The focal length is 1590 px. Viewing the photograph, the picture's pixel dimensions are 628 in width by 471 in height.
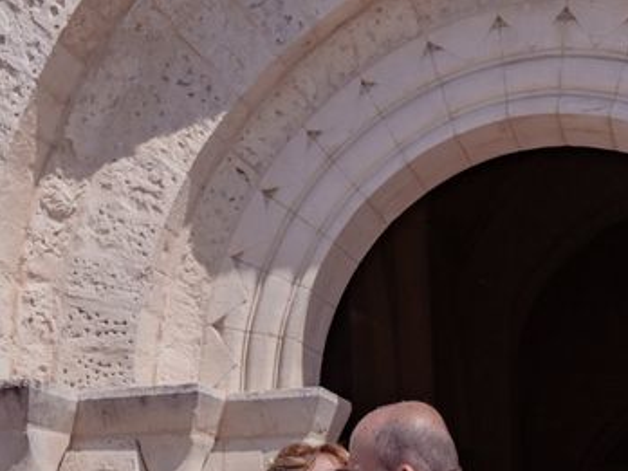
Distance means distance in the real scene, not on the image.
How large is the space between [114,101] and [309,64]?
80 centimetres

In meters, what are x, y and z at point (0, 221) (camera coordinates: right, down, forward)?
(-1.22, -0.06, 6.23)

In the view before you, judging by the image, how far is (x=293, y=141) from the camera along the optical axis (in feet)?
20.4

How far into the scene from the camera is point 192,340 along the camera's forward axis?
620 cm

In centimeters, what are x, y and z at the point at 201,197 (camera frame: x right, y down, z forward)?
(-44, -15, 626)

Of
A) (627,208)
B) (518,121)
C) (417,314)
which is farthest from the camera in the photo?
(627,208)

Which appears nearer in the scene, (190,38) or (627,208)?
(190,38)

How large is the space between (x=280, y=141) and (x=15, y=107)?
1.04 metres

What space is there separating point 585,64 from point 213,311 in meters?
1.71

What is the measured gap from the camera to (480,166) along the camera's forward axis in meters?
7.14

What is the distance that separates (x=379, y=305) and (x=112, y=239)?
2.72 metres

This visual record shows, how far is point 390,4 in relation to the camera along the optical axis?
614 centimetres

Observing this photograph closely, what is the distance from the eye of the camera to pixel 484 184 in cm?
1071

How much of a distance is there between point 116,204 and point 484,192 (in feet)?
16.2

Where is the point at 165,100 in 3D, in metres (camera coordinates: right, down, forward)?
(-0.58, -0.53, 6.27)

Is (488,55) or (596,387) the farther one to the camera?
(596,387)

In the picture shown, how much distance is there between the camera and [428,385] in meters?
9.31

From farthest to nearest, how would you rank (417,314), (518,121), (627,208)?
(627,208) > (417,314) > (518,121)

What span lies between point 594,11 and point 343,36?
0.98m

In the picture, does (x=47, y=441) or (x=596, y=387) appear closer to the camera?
(x=47, y=441)

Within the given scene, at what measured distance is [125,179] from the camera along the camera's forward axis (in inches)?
246

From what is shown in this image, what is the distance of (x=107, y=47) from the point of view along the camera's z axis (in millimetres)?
6408

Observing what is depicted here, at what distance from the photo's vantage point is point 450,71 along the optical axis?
598cm
